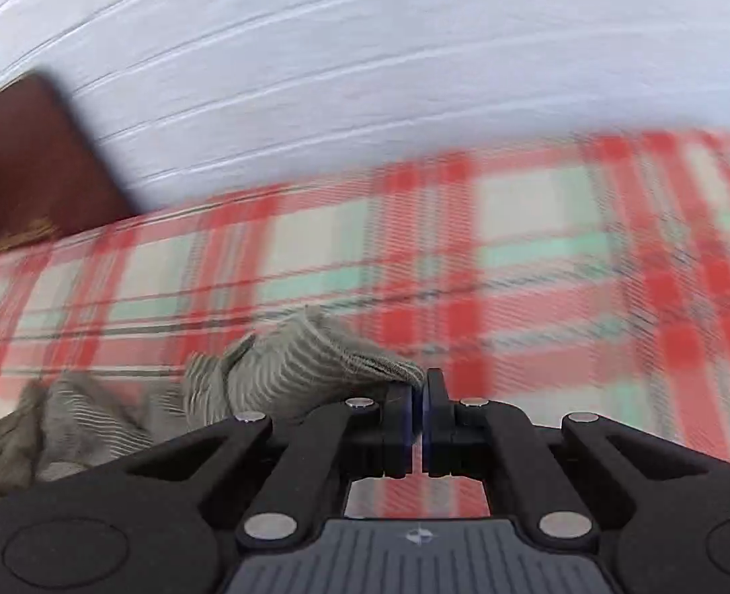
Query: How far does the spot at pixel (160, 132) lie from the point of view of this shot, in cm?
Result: 51.0 centimeters.
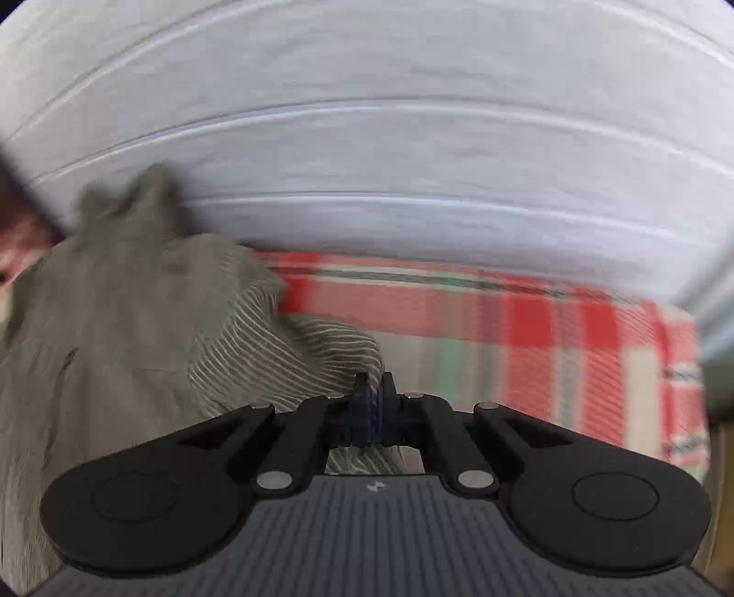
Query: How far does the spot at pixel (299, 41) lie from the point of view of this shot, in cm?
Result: 13.1 centimeters.
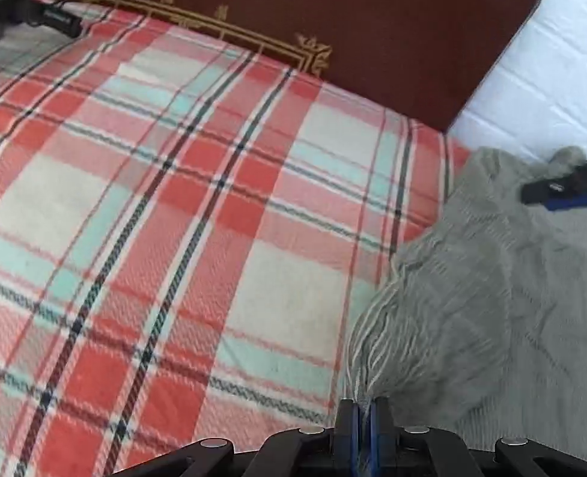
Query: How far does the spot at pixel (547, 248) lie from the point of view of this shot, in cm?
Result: 41.3 centimeters.
